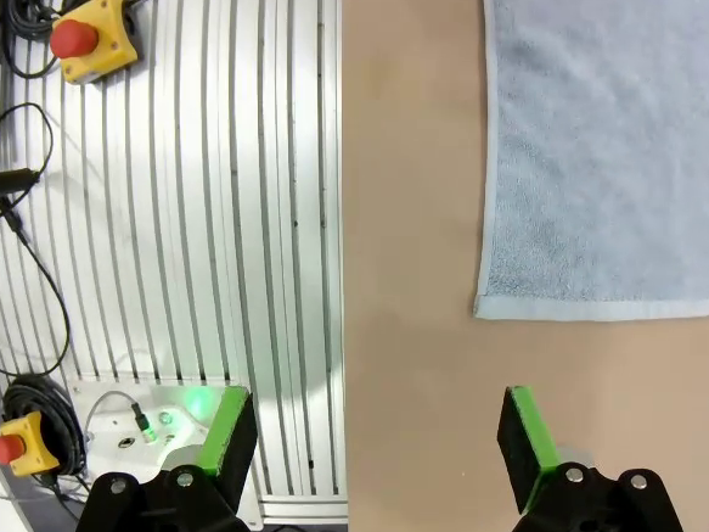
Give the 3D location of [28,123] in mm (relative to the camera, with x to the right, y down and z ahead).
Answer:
(-390, -174, 406)

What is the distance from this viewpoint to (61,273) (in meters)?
0.450

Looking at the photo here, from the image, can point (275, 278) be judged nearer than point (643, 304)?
No

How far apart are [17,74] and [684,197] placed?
2.376ft

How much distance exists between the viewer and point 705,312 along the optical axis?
33.6 centimetres

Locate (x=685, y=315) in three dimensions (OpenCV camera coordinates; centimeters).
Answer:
(31.6, 4.5, 33.6)

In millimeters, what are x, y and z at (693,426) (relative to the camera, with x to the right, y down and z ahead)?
(388, 180, 372)

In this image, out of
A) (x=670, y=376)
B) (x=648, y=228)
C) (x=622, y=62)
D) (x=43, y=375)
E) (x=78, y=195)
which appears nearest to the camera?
(x=622, y=62)

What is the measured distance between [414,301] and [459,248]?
51 millimetres

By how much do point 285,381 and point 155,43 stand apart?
0.401 m

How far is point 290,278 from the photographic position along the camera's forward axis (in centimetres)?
45.5

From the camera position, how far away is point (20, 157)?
1.361 ft

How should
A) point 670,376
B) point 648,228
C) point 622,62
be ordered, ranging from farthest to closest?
point 670,376 → point 648,228 → point 622,62

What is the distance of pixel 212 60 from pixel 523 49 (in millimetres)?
299

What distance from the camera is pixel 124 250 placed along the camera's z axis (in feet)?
1.462

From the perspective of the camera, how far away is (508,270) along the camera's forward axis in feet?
1.053

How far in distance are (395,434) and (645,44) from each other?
1.295 feet

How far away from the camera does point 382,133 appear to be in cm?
29.5

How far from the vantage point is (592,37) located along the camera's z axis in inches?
10.92

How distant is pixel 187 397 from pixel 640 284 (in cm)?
48.8

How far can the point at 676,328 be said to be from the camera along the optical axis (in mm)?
340

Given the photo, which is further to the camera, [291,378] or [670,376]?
[291,378]

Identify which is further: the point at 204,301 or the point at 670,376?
the point at 204,301
